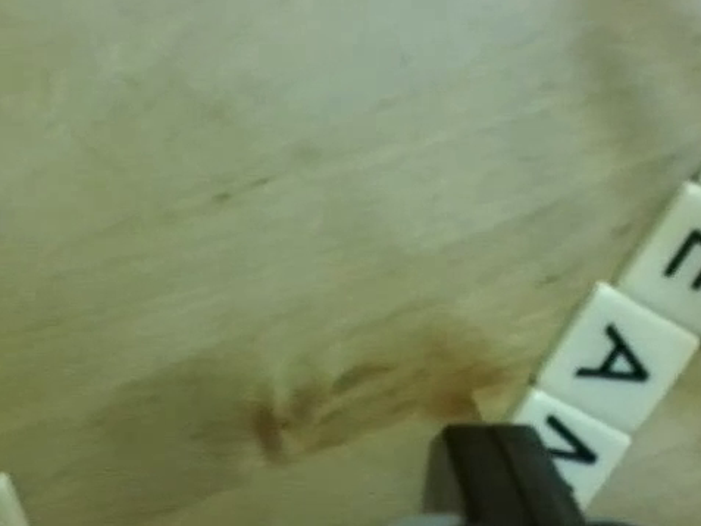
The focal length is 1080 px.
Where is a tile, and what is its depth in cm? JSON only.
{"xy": [625, 350], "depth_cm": 16.7}
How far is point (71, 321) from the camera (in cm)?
16.6
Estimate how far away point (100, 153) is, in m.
0.156
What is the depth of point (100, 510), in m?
0.178
